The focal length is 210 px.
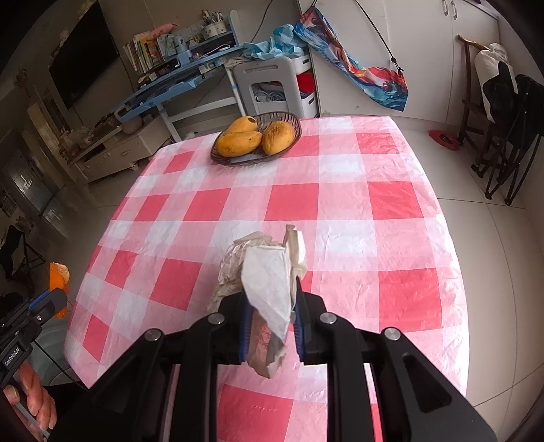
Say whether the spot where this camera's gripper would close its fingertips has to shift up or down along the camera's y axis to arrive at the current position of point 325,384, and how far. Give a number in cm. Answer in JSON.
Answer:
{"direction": "down", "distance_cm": 7.5}

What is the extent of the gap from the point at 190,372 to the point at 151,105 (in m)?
1.137

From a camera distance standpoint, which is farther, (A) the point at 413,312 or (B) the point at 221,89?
(B) the point at 221,89

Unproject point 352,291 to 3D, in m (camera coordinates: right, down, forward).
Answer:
(0.064, 0.051, 0.154)

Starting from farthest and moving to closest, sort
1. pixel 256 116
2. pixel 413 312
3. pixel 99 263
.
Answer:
pixel 256 116, pixel 99 263, pixel 413 312

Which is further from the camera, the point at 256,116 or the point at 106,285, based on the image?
the point at 256,116

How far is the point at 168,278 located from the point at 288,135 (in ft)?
0.781

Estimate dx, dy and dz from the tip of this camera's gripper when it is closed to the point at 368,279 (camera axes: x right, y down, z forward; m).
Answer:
(0.077, 0.006, 0.026)

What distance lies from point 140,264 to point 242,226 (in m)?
0.146

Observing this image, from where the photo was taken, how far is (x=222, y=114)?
4.361ft

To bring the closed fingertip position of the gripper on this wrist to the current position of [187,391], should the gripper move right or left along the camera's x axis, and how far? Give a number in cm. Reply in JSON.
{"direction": "left", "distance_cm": 2.5}

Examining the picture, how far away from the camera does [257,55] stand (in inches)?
29.26

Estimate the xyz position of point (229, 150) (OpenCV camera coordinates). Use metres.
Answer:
(-0.061, -0.112, 0.284)

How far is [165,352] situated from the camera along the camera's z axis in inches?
2.39

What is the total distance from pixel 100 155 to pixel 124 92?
0.599m

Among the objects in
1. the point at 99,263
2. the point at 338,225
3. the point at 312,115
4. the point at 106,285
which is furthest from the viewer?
the point at 312,115

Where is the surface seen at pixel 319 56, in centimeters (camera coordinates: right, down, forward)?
(22.8, -82.2, 73.4)

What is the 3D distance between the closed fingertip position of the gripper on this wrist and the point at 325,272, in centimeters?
6.0

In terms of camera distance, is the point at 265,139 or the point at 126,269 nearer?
the point at 126,269

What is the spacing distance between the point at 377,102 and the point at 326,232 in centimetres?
101.0

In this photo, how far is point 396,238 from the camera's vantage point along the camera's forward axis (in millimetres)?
169

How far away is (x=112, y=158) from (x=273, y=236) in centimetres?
190.1

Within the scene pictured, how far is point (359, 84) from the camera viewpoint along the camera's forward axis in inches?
30.10

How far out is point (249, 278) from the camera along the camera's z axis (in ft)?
0.265

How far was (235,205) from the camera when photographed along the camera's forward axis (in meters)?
0.247

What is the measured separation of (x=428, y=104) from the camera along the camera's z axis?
75.1 centimetres

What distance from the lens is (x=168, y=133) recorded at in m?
1.347
